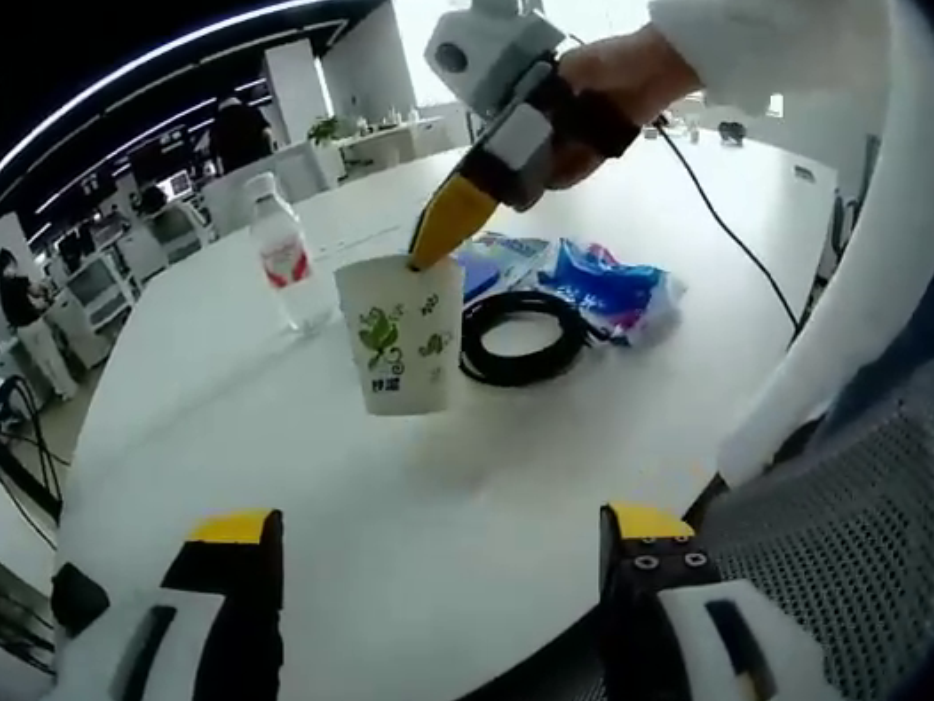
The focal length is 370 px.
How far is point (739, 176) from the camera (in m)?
0.609
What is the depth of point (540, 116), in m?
0.151
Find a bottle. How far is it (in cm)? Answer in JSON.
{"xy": [277, 231], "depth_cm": 32.2}
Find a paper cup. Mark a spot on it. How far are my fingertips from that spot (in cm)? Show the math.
Where the fingertips would meet: pixel (433, 491), depth ≈ 12.4 cm
Paper cup: pixel (400, 311), depth ≈ 18.2 cm
Forward = object depth - fingertip depth = 18.2 - 12.4 = 5.8 cm
Right of the fingertips ≈ -1.7 cm
Down from the fingertips ≈ -6.8 cm
Total distance = √(forward² + right² + down²) = √(5.8² + (-1.7)² + (-6.8)²) = 9.1 cm
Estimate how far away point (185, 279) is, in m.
0.737
